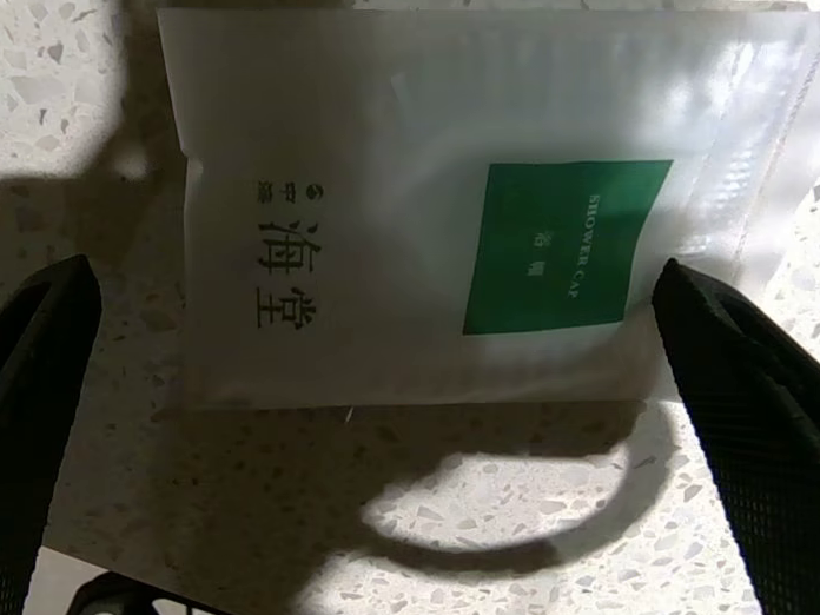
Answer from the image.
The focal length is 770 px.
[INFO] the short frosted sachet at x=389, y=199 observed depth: 11.8 centimeters
